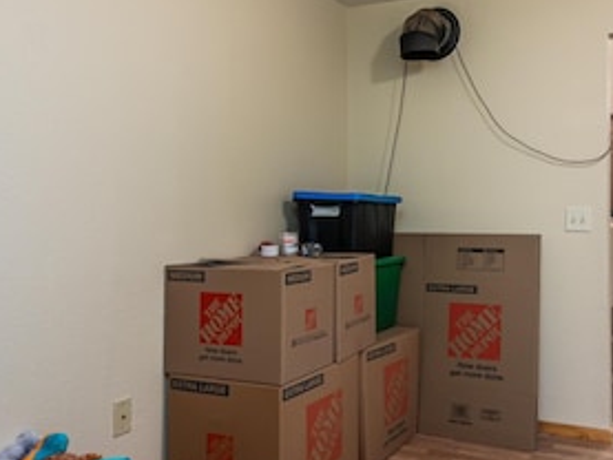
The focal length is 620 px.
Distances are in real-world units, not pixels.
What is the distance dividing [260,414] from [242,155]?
1.10 metres

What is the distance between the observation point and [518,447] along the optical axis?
2.83 m

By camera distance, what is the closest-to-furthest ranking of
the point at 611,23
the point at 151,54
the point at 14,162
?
the point at 14,162 → the point at 151,54 → the point at 611,23

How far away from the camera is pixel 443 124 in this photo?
10.5 feet

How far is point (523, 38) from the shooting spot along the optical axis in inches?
116

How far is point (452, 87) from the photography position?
316 centimetres

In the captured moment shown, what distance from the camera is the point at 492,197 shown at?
3092 millimetres

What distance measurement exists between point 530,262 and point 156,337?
5.45 ft

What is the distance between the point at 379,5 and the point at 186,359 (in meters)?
2.16

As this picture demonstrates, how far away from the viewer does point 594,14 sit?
2.77 meters

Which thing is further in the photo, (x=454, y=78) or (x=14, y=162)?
(x=454, y=78)

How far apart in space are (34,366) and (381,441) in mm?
1463

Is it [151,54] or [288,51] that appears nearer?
[151,54]

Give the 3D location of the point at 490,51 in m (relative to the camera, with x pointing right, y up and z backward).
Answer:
(0.95, 0.92, -3.04)

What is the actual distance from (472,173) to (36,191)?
80.8 inches

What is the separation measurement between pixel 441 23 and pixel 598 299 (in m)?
1.55

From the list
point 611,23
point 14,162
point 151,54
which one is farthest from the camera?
point 611,23

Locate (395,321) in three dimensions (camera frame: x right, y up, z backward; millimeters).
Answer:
(459, -450, -3116)

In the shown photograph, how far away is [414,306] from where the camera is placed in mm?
3093

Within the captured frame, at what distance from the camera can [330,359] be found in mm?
2426

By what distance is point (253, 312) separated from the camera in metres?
2.19

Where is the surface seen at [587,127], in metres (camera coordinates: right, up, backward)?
(1.36, 0.50, -2.81)

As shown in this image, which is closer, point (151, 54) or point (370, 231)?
point (151, 54)
